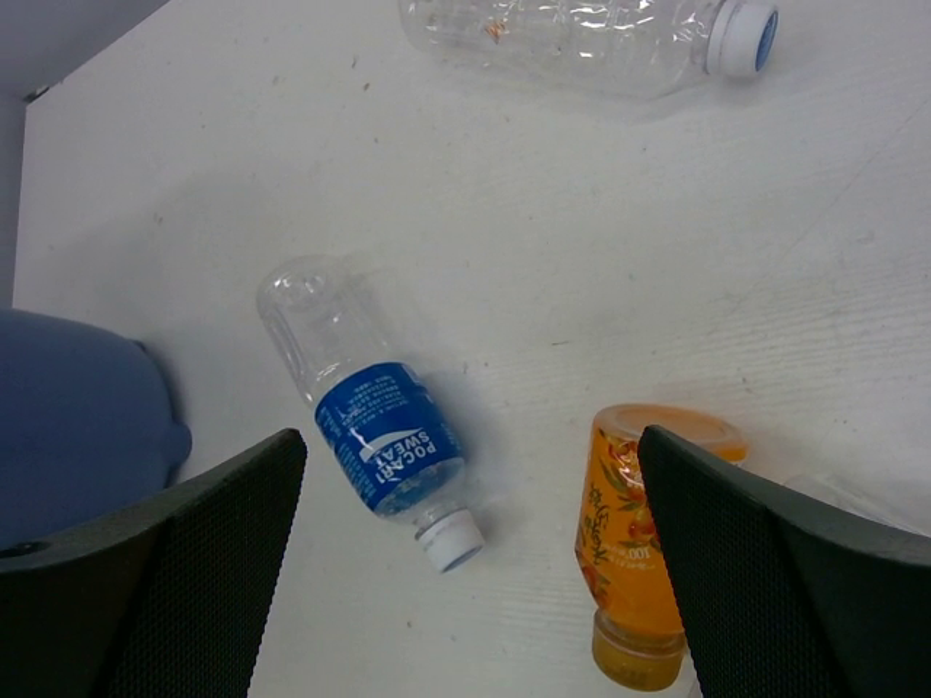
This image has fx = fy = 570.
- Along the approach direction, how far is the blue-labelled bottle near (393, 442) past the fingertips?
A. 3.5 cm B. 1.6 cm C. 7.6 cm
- C. 7.6 cm
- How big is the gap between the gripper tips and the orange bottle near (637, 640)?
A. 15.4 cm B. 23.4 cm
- A. 15.4 cm
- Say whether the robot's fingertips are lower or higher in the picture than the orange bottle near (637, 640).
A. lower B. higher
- B. higher
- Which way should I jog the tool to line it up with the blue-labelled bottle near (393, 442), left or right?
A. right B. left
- B. left
